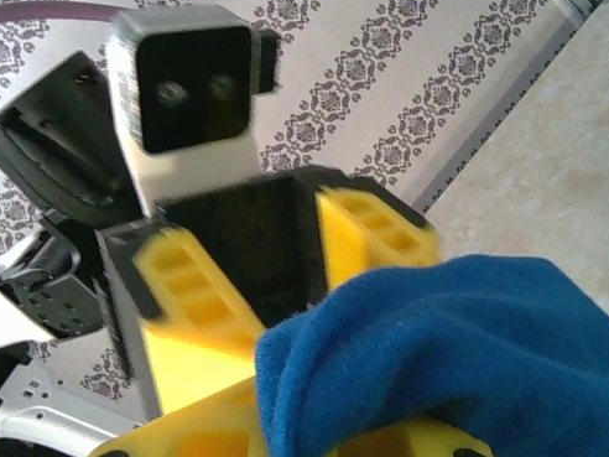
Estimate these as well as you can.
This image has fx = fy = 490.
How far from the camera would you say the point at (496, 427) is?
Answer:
2.9 inches
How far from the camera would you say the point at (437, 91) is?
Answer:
30.0 inches
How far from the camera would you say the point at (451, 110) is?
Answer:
30.6 inches
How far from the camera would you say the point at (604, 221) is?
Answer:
18.2 inches
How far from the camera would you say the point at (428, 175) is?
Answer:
31.5 inches
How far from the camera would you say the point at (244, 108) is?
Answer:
6.8 inches
